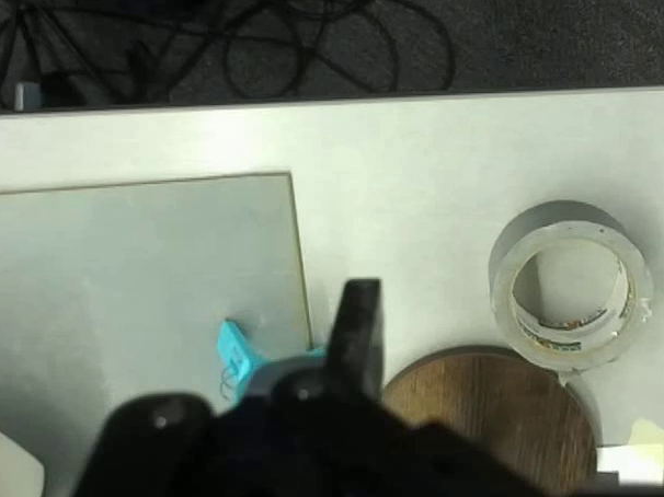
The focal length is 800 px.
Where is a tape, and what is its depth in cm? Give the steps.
Position in the image: (565, 346)
Edges: (493, 311), (645, 261)
Span in pixels = √((645 - 493)² + (311 - 261)²) = 160 px
True span ≈ 10.2 cm
Distance = focal length · true span / span in pixels = 800 · 10.2 / 160 = 51.0 cm
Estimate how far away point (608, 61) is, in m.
1.31
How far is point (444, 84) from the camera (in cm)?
133.0
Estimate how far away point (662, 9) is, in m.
1.29
